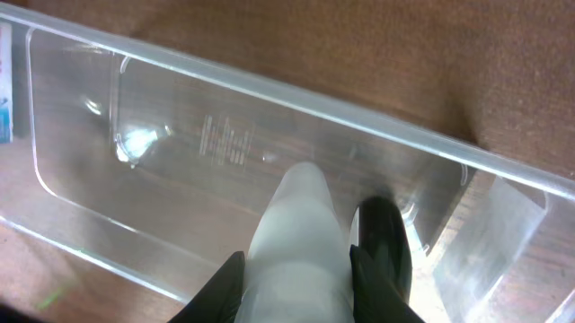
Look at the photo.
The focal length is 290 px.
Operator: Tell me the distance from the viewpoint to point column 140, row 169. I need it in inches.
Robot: 10.7
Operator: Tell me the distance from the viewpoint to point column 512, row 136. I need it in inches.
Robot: 7.5
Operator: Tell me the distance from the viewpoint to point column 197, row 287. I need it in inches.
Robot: 11.9
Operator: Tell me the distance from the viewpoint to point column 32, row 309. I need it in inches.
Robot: 15.2
